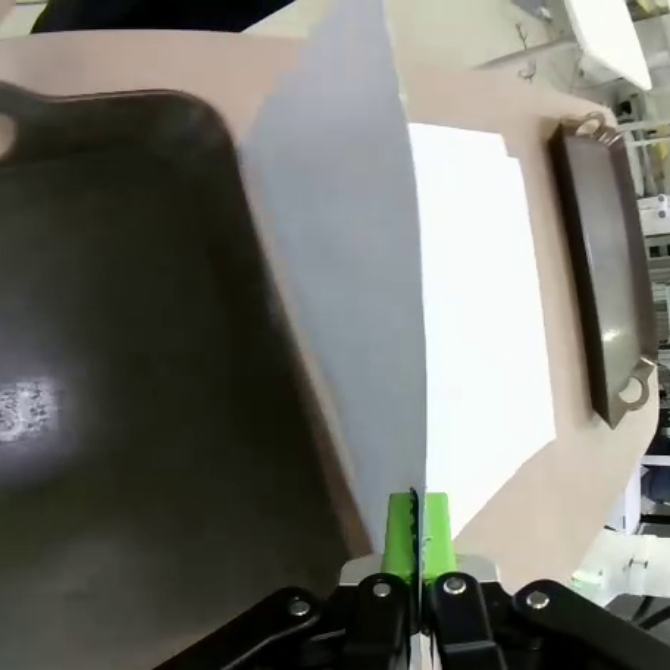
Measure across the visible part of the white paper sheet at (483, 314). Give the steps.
Real size ≈ 32.4 cm
Edges: (475, 134), (492, 493)
Apparent size = √((492 - 475)² + (493 - 134)²) = 359 px
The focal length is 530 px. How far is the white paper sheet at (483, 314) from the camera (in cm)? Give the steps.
Distance = focal length × real size / apparent size = 530 × 32.4 / 359 = 47.8 cm
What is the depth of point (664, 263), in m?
2.674
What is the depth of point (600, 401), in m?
0.623
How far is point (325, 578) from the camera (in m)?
0.288
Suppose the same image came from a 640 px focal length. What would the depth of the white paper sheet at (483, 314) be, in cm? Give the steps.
Distance = focal length × real size / apparent size = 640 × 32.4 / 359 = 57.8 cm
